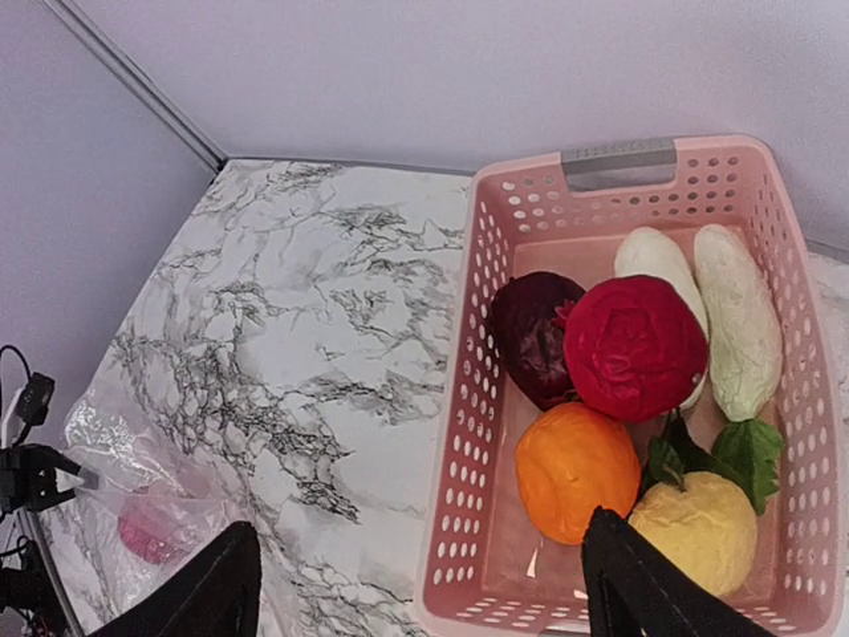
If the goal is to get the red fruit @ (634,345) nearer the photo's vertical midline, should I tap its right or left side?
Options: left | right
right
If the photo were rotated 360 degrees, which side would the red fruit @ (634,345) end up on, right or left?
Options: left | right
right
